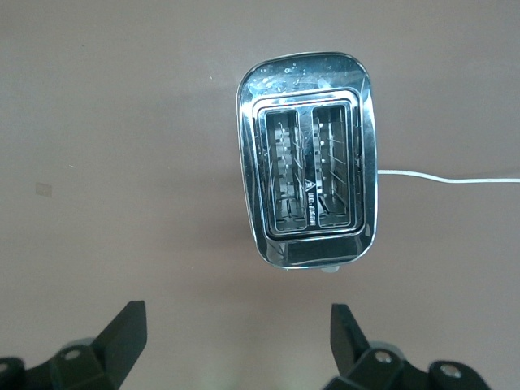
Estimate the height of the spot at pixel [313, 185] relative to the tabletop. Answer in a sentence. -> It's 7.1 inches up.
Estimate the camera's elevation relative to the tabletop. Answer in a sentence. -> The camera is at 21.4 inches.
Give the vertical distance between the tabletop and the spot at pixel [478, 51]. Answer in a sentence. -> It's 0.0 inches up.
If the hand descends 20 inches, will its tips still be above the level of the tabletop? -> No
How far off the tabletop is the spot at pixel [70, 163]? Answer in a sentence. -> Its height is 0.0 inches.
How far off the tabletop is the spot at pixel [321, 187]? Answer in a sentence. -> Its height is 7.0 inches.
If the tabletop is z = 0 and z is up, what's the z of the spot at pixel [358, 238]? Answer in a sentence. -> Its height is 7.1 inches.
